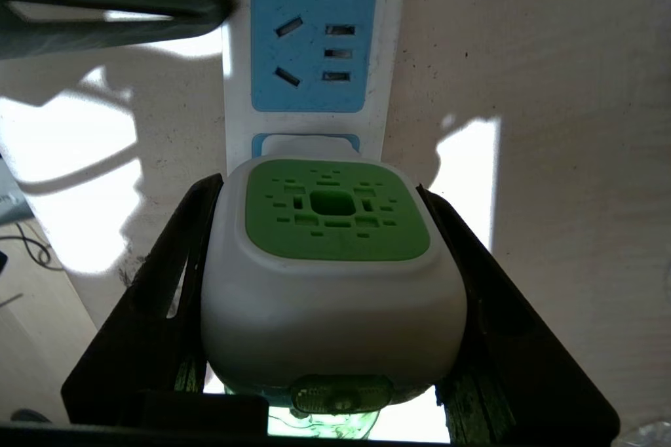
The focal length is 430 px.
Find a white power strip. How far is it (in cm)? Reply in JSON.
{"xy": [248, 123], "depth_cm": 16.1}
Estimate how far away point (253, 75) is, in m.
0.143
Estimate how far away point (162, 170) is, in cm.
17.8
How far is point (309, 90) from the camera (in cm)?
14.2
